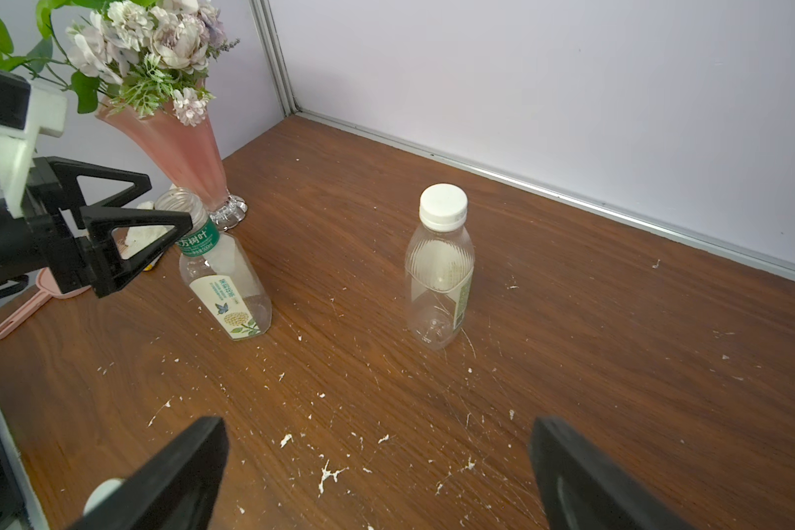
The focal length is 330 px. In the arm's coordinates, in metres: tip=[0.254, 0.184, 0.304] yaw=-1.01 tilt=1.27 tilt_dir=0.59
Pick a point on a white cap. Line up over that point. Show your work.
White cap: pixel (441, 198)
Spot straight below the gripper: below the picture
Offset right in the picture ≈ 0.058 m
Offset up in the picture ≈ 0.205 m
Picture right, in the arm's axes = (cos(yaw), sin(yaw)) = (cos(-1.01), sin(-1.01)) = (0.532, -0.847)
Picture up, in the arm's axes = (-sin(yaw), cos(yaw)) = (0.847, 0.532)
Move = offset right * picture right + offset up * picture up = 0.058 * (0.532, -0.847) + 0.205 * (0.847, 0.532) = (0.204, 0.060) m
Goal = tip + move = (0.254, 0.184) + (0.204, 0.060) = (0.458, 0.244) m
Distance to move = sqrt(0.204^2 + 0.060^2) = 0.213 m
Lined up already (within 0.02 m)? 0.213 >= 0.02, so no
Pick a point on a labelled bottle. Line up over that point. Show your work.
Labelled bottle: pixel (441, 256)
Spot straight below the gripper: below the picture
Offset right in the picture ≈ 0.058 m
Offset up in the picture ≈ 0.184 m
Picture right, in the arm's axes = (cos(yaw), sin(yaw)) = (cos(-1.01), sin(-1.01)) = (0.532, -0.847)
Picture up, in the arm's axes = (-sin(yaw), cos(yaw)) = (0.847, 0.532)
Move = offset right * picture right + offset up * picture up = 0.058 * (0.532, -0.847) + 0.184 * (0.847, 0.532) = (0.187, 0.049) m
Goal = tip + move = (0.254, 0.184) + (0.187, 0.049) = (0.441, 0.233) m
Distance to move = sqrt(0.187^2 + 0.049^2) = 0.193 m
Lined up already (within 0.02 m)? 0.193 >= 0.02, so no
